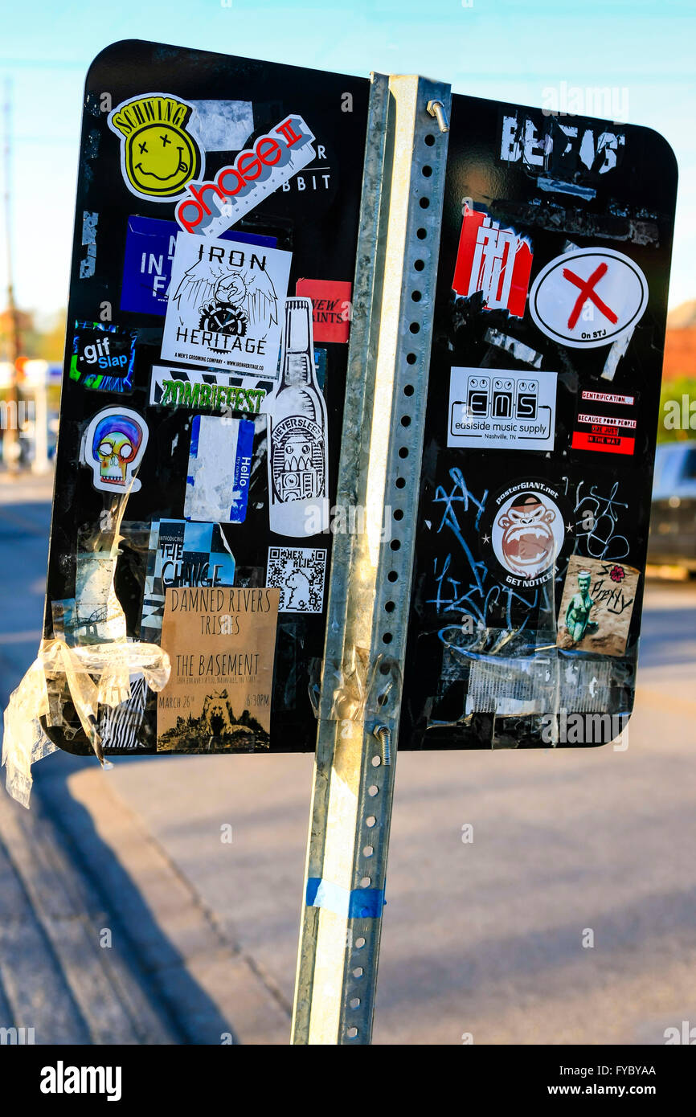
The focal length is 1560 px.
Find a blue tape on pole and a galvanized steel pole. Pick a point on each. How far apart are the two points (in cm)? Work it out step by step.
Blue tape on pole: pixel (345, 899), depth ≈ 138.4 cm
Galvanized steel pole: pixel (373, 563), depth ≈ 135.9 cm
Offset across the image ≈ 29.9 cm
Depth offset = 138.4 - 135.9 = 2.5 cm
Straight-line distance = sqrt(offset across the image^2 + depth offset^2) = sqrt(29.9^2 + 2.5^2) = 30.0 cm
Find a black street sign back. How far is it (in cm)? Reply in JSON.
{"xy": [141, 370], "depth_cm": 137.4}
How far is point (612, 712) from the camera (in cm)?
156.9
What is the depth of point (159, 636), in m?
1.43
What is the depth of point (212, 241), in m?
1.39
